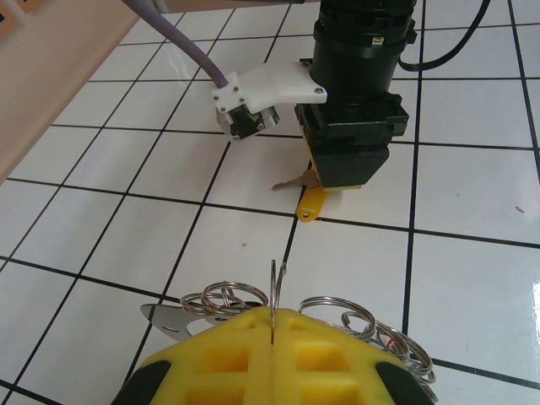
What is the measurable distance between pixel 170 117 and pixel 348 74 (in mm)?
290

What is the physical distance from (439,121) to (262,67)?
0.677 ft

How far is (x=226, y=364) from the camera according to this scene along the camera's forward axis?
0.07 meters

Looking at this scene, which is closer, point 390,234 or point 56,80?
point 390,234

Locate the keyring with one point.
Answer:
[337,310]

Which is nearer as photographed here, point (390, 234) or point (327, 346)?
point (327, 346)

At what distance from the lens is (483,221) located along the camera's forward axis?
272 millimetres

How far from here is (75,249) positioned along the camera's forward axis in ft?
1.14

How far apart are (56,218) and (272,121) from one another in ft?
0.96

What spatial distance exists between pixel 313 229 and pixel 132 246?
18.0 cm

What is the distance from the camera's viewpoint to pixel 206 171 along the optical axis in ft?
1.21

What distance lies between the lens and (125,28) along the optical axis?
2.054 feet

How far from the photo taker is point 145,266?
0.32 m

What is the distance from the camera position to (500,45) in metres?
0.38

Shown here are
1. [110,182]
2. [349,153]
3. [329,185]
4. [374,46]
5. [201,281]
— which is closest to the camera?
[374,46]

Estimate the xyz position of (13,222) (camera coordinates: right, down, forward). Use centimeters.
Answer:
(-30.1, 2.1, 39.0)

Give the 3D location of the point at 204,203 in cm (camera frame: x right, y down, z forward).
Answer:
(-6.6, -0.1, 34.5)

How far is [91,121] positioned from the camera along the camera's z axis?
470 mm
